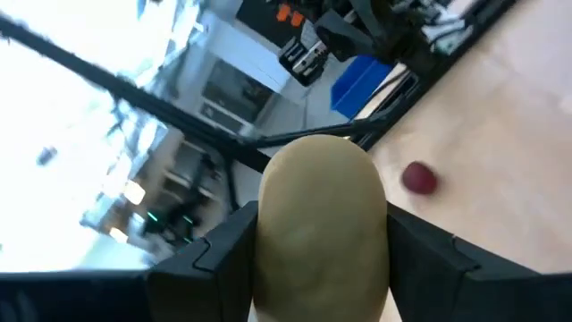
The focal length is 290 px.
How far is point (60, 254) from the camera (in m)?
3.97
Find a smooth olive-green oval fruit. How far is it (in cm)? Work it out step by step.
Position in the image: (323, 254)
Edge pixels: (256, 228), (385, 228)
Apparent span = 385 - 256 = 129 px
Real span ≈ 4.0 cm
Depth = focal length × real span / apparent span = 290 × 4.0 / 129 = 9.0 cm
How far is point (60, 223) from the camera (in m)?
4.01
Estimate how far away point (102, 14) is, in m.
3.80
